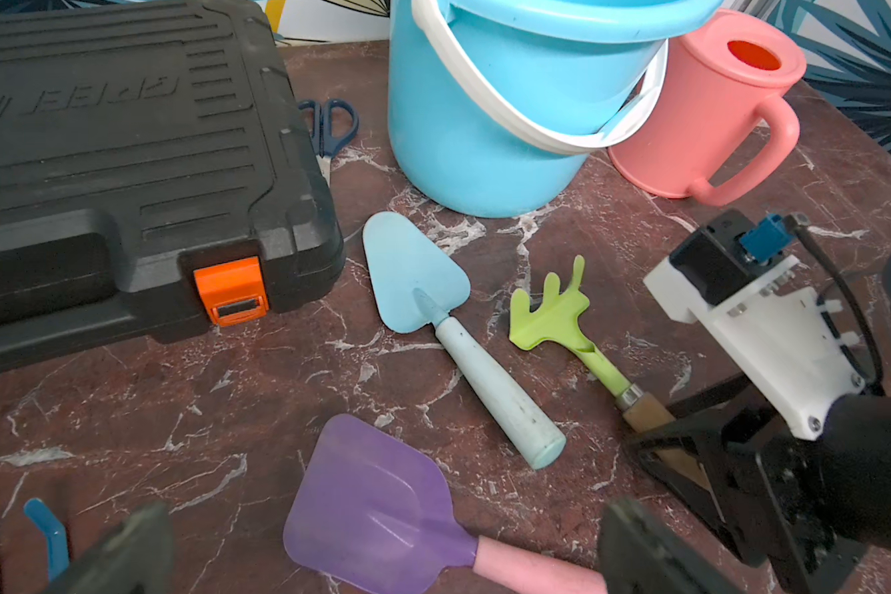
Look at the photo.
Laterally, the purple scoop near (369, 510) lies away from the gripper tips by 0.9 centimetres to the left.
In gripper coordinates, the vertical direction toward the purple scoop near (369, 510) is down.
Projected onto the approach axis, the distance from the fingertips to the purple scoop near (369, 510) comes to 10.3 centimetres.
